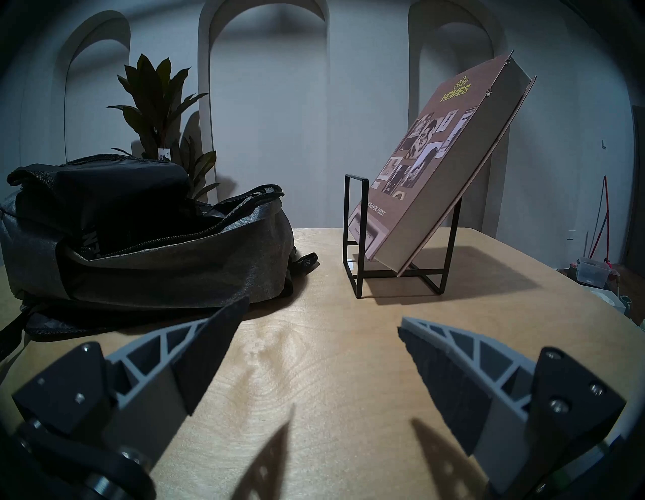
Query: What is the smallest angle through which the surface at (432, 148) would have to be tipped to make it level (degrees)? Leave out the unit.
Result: 57
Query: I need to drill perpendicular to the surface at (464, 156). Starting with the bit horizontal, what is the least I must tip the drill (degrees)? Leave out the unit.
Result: 1
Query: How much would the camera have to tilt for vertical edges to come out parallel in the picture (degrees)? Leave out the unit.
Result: 20
